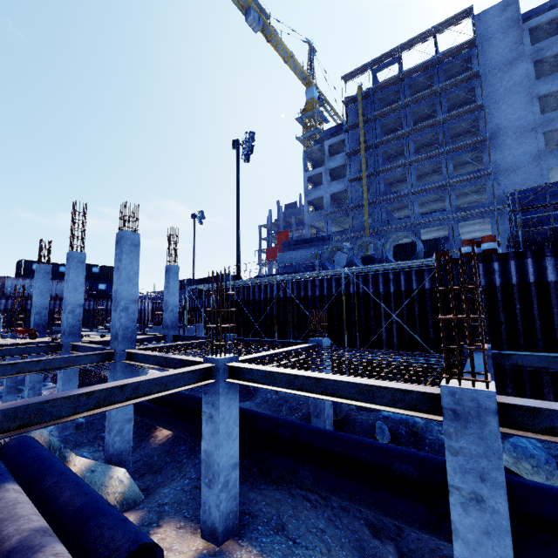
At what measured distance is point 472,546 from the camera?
3449 millimetres

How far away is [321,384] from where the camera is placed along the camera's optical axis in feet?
16.8

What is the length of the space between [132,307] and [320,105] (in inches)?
2448

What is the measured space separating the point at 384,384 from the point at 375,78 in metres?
48.3

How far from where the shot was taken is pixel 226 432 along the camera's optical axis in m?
6.34

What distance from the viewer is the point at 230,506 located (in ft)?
20.6

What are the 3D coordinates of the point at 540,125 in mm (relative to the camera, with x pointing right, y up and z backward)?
(26996, 15909, -28844)

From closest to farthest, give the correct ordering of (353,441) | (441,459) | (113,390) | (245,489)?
(113,390), (441,459), (353,441), (245,489)

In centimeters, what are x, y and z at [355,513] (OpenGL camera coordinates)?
(215, -663, -787)

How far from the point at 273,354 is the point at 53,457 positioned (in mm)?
5960

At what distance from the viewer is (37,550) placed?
145 inches

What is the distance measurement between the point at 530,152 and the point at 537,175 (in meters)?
2.69

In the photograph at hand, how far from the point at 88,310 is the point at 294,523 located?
121 feet

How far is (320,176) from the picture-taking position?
153 feet

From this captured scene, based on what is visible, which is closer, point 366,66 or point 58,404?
point 58,404

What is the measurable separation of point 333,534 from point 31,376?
55.0ft

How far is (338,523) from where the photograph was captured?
7422 mm

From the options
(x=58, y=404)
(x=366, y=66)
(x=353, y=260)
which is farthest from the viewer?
(x=366, y=66)

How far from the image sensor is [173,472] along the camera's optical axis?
9820mm

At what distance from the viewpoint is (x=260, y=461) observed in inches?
312

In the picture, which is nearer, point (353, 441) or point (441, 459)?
point (441, 459)

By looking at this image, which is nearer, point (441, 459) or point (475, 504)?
point (475, 504)

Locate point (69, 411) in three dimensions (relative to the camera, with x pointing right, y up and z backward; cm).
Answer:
(-321, -203, -428)
